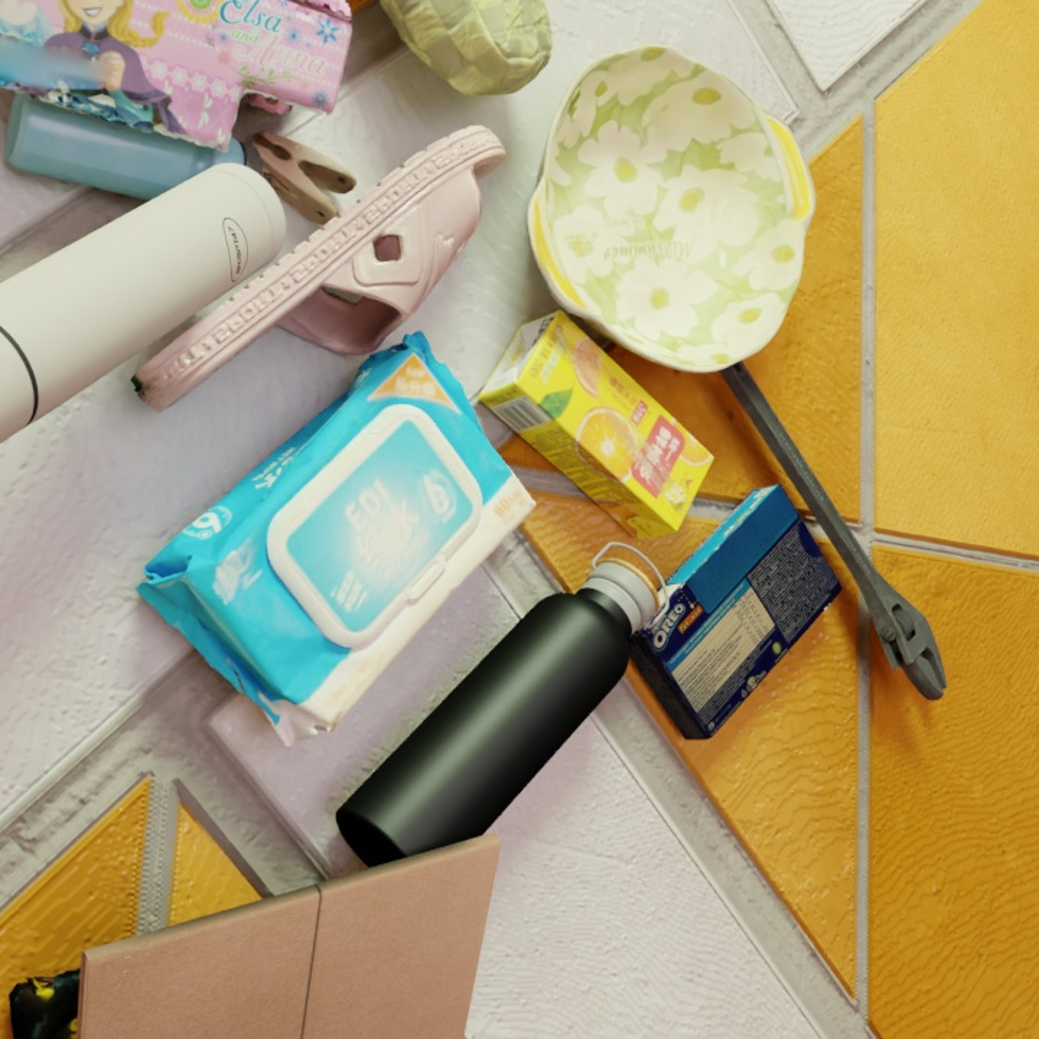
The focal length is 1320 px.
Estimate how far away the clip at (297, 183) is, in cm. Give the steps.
Opposite edges: (253, 135), (348, 192)
Actual size across the line of sight ~ 5.8 cm
Size in pixels = sqrt((348 - 253)**2 + (192 - 135)**2) = 111 px
Depth = focal length * actual size / size in pixels = 1320 * 5.8 / 111 = 69.0 cm
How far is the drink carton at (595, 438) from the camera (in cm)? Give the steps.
Opposite edges: (508, 344), (691, 503)
Actual size across the line of sight ~ 13.8 cm
Size in pixels = sqrt((691 - 508)**2 + (503 - 344)**2) = 242 px
Depth = focal length * actual size / size in pixels = 1320 * 13.8 / 242 = 75.3 cm
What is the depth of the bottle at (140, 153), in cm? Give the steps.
Opposite edges: (10, 112), (245, 163)
Actual size across the line of sight ~ 11.7 cm
Size in pixels = sqrt((245 - 10)**2 + (163 - 112)**2) = 240 px
Depth = focal length * actual size / size in pixels = 1320 * 11.7 / 240 = 64.3 cm
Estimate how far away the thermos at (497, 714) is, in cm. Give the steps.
Opposite edges: (644, 578), (367, 867)
Actual size across the line of sight ~ 21.1 cm
Size in pixels = sqrt((644 - 367)**2 + (867 - 578)**2) = 400 px
Depth = focal length * actual size / size in pixels = 1320 * 21.1 / 400 = 69.6 cm
